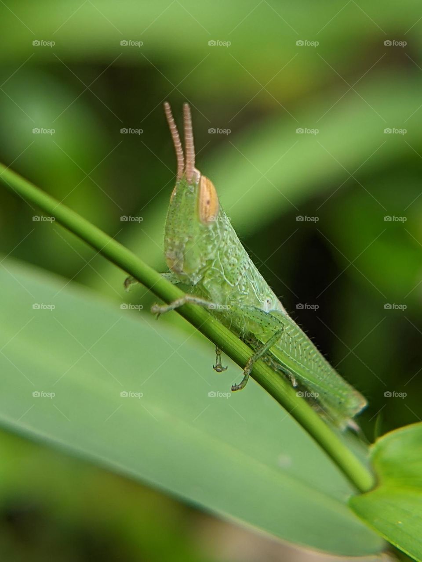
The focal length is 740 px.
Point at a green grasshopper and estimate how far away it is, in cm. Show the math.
Pixel: (241, 289)
Endpoints: (165, 104), (343, 428)
Size in pixels = √((343 − 165)² + (428 − 104)²) = 370 px
Real size ≈ 2.5 cm
Depth = focal length × real size / size in pixels = 740 × 2.5 / 370 = 5.0 cm
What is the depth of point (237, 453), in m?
0.053
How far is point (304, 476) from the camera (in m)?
0.054
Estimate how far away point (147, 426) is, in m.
0.052
